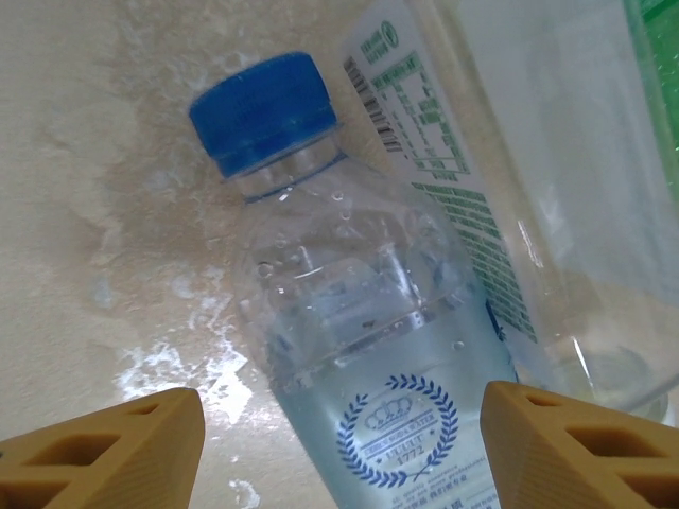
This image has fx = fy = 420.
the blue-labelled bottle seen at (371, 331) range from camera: 0.091m
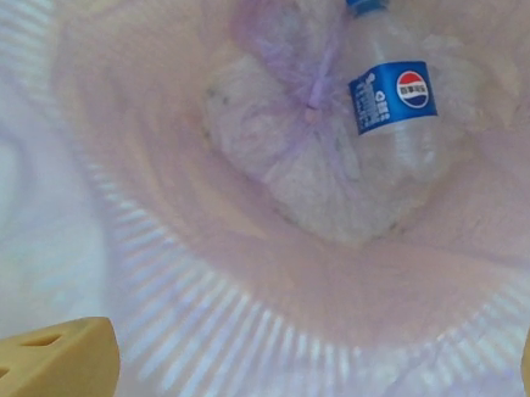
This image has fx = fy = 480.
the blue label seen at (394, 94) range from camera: 0.337m
